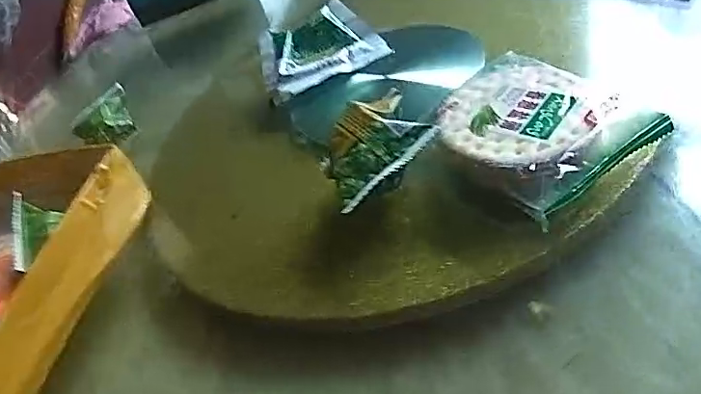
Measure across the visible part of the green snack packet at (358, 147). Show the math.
True size: about 3.6 cm
Edge pixels: (333, 128), (400, 179)
Size in pixels = sqrt((400 - 333)^2 + (179 - 128)^2) = 84 px
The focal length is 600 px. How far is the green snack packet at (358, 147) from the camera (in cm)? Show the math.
Depth = focal length * true size / size in pixels = 600 * 3.6 / 84 = 25.7 cm
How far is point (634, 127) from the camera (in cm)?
22.8
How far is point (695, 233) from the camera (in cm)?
22.3
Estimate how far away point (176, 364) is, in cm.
27.6
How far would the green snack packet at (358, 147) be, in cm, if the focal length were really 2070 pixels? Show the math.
Depth = focal length * true size / size in pixels = 2070 * 3.6 / 84 = 88.7 cm
